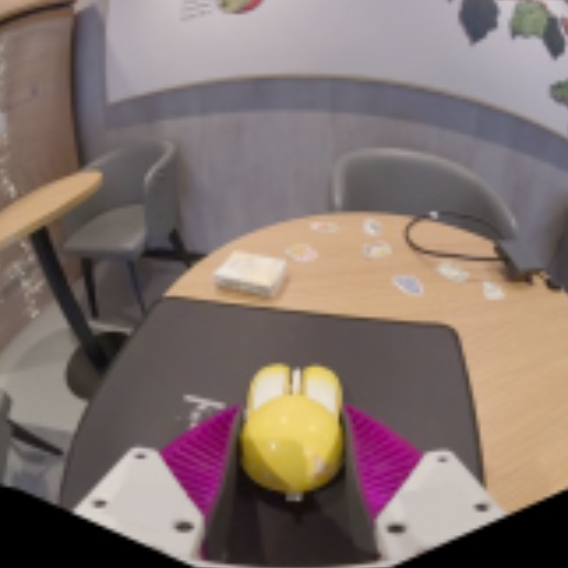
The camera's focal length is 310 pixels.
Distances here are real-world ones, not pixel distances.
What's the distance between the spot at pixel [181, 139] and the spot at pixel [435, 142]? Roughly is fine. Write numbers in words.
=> One hundred nineteen centimetres
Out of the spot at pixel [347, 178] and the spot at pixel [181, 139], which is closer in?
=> The spot at pixel [347, 178]
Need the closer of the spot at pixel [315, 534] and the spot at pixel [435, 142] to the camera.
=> The spot at pixel [315, 534]
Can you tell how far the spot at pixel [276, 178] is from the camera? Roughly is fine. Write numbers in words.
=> One hundred forty-one centimetres
